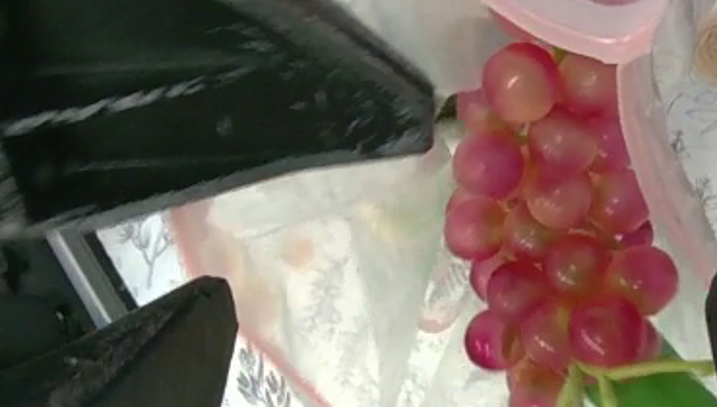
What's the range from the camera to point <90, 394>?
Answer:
~4.0 in.
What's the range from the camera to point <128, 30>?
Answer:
~5.8 in.
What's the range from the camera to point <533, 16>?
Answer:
~5.8 in.
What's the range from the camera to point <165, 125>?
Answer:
~6.3 in.
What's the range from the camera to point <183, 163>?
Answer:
~6.5 in.
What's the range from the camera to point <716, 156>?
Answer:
~14.8 in.
